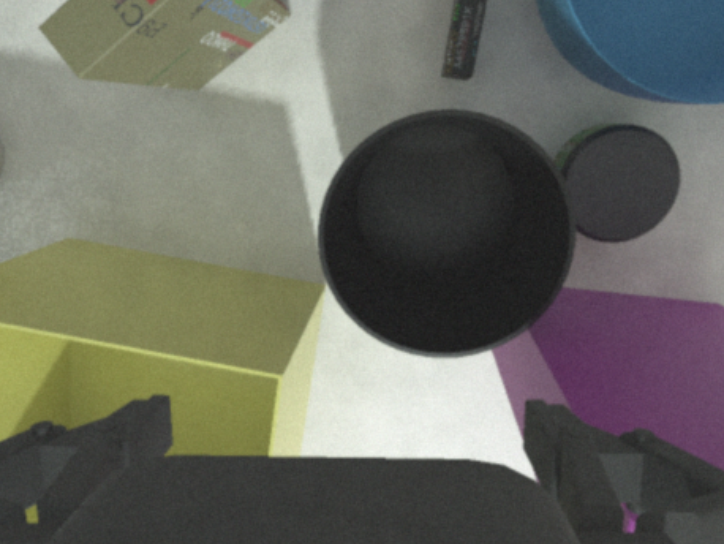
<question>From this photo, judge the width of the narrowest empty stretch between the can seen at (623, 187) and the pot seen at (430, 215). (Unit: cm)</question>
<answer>2.2</answer>
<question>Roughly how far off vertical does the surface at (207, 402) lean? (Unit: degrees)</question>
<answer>90</answer>
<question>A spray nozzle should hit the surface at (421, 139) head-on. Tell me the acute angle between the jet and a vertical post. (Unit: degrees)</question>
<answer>0</answer>
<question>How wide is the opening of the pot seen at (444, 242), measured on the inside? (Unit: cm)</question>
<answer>13.8</answer>
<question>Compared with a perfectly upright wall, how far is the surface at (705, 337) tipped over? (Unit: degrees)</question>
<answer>0</answer>
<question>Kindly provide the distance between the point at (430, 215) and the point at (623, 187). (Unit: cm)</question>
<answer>13.9</answer>
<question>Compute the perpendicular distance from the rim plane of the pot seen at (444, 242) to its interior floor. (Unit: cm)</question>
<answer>11.6</answer>
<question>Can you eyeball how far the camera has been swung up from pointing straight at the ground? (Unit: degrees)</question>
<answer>19</answer>
